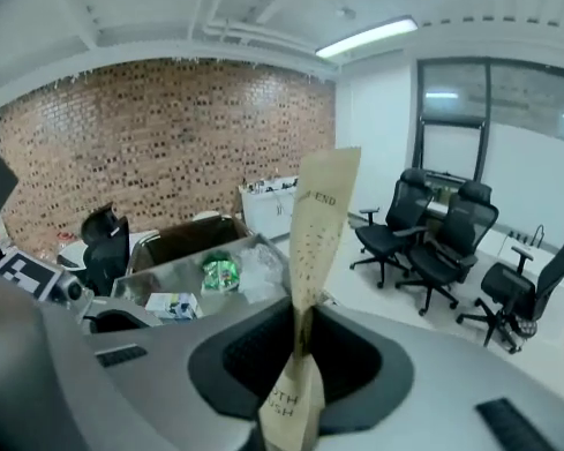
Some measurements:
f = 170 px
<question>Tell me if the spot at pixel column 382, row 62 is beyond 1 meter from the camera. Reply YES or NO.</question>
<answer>YES</answer>
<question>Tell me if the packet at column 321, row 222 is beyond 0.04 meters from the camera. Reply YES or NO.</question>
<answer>YES</answer>
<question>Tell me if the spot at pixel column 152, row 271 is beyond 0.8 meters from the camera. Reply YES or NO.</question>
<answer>NO</answer>
